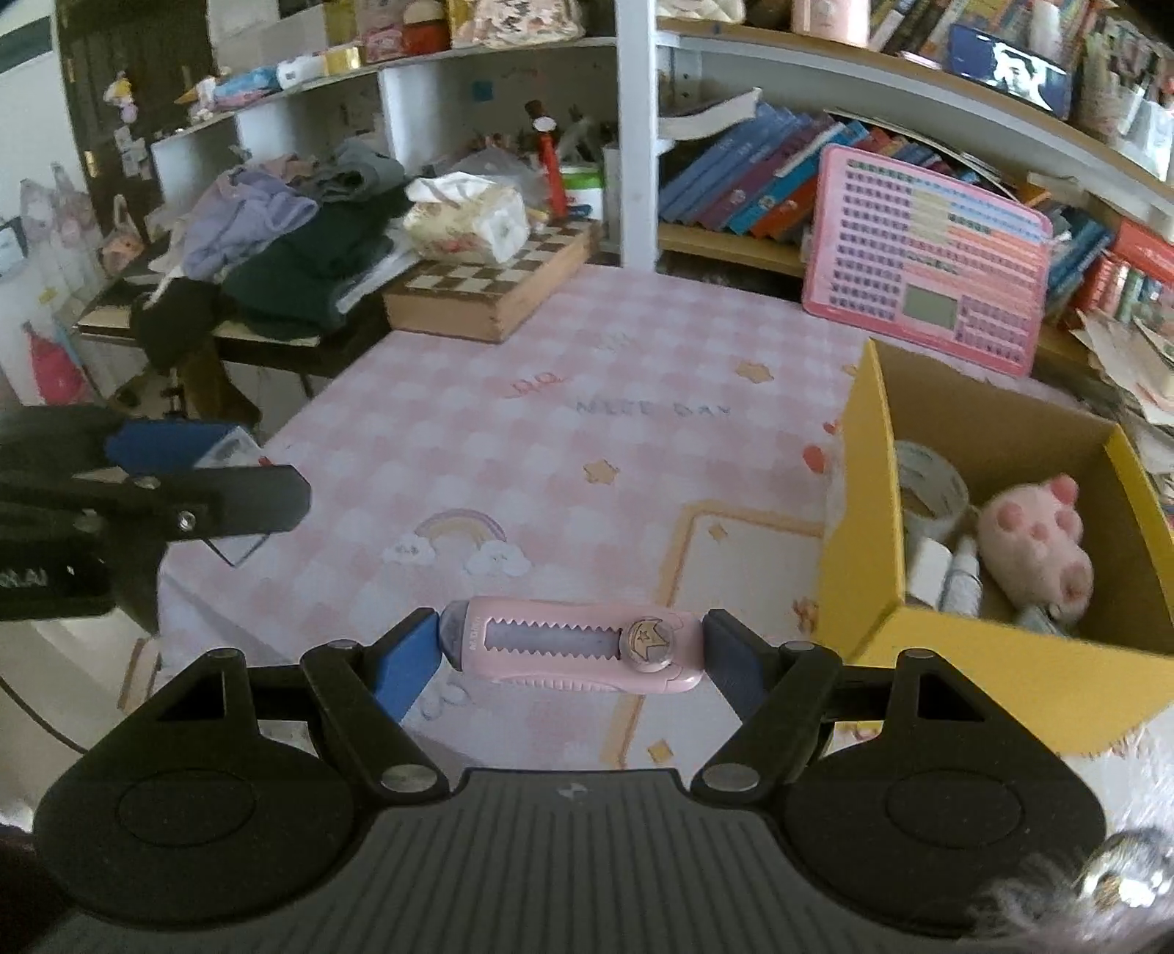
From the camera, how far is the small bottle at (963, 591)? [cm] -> Maybe 27 cm.
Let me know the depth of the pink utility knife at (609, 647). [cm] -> Looks like 13 cm.
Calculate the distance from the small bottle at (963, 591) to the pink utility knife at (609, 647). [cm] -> That's roughly 28 cm.
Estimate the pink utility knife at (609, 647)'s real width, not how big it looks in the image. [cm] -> I'd estimate 2 cm.
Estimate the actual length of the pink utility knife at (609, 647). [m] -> Looks like 0.06 m.
